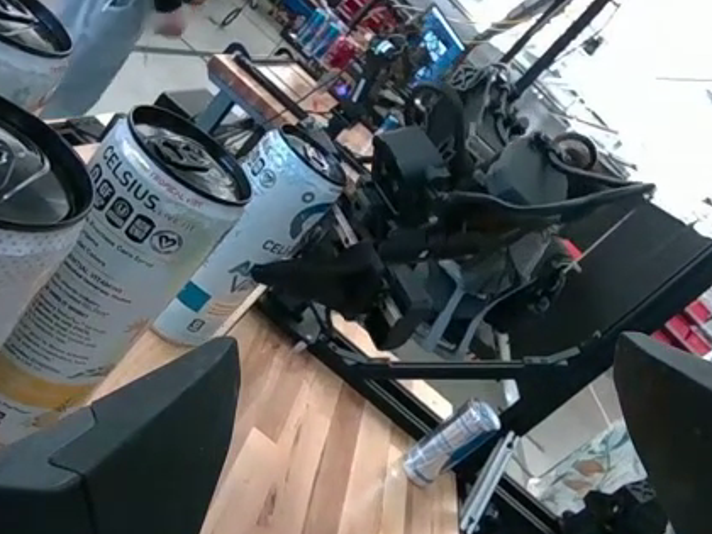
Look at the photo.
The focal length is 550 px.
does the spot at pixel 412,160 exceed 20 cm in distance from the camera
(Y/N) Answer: Y
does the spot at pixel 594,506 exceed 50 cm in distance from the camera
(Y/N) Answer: Y
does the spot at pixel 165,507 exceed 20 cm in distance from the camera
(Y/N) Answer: N
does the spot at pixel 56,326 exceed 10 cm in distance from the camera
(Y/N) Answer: Y
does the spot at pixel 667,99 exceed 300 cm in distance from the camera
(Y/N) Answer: Y
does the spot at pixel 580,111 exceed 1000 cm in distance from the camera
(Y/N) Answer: N
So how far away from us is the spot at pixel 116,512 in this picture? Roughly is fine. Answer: roughly 7 cm
